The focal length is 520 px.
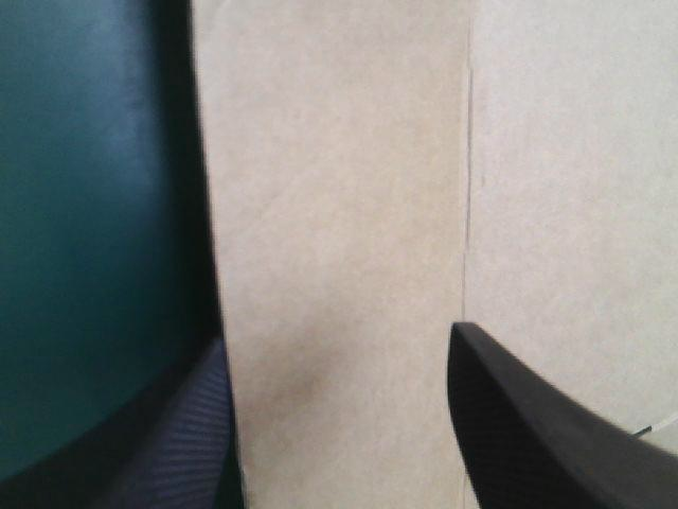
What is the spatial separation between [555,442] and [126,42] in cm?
11.9

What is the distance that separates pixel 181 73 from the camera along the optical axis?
0.128m

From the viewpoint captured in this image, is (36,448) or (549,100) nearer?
(36,448)

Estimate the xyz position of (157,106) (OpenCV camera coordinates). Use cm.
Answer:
(-4.4, -3.0, 13.0)

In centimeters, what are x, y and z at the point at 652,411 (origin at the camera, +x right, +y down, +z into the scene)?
(14.9, 8.7, 24.9)

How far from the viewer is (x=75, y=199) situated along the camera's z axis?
4.99 inches

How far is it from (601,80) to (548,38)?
0.030m

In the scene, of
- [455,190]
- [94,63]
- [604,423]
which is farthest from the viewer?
[455,190]

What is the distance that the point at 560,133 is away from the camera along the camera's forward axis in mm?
187

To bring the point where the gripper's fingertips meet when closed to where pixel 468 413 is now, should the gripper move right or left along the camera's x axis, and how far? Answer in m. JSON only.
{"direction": "right", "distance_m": 0.025}

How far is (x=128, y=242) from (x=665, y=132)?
204mm

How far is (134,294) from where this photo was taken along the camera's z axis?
134 mm

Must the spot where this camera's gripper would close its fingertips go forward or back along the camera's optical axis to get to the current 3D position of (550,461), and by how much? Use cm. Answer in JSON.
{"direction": "back", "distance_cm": 5.2}

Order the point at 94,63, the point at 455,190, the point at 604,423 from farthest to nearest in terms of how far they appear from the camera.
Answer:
the point at 455,190 → the point at 94,63 → the point at 604,423

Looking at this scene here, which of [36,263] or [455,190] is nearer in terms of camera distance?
[36,263]

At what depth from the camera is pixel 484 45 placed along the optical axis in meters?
0.166

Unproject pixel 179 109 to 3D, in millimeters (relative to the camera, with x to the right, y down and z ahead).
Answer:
(-38, -29, 130)

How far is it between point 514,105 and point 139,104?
0.118m

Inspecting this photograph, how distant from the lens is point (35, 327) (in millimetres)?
126

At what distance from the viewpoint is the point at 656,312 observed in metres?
0.233

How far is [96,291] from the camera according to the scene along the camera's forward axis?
130mm

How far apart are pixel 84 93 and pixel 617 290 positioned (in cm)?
20.7

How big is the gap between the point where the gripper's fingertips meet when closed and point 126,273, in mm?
59

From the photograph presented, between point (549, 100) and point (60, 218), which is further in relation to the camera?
point (549, 100)

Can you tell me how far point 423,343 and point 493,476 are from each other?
0.080 m

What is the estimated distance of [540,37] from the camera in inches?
6.88

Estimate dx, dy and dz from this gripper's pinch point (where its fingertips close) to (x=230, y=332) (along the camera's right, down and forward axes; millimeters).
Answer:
(-27, -7, 5)
